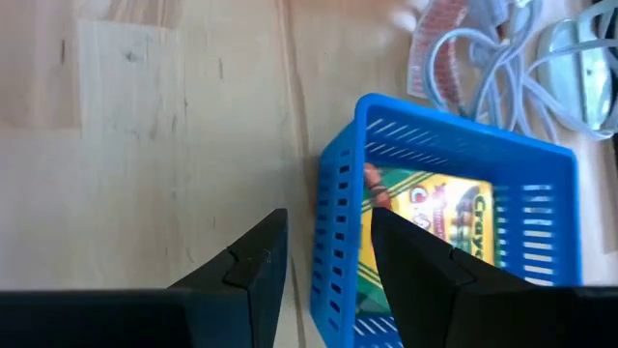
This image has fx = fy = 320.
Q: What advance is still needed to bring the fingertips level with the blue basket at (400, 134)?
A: Roughly 53 millimeters ahead of the tips.
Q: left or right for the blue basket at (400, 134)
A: I'd say right.
